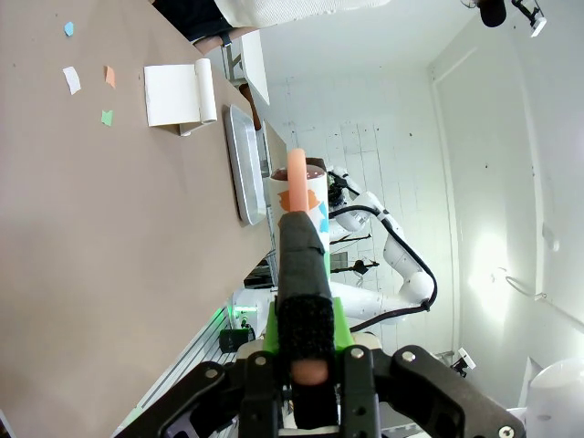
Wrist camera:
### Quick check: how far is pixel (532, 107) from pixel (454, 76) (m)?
1.454 m

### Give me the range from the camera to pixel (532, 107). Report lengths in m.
1.825 m

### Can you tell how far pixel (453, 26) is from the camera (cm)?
254.9 cm

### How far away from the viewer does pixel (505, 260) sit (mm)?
2585 mm

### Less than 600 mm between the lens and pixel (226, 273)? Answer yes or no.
no

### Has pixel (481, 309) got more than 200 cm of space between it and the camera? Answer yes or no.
yes

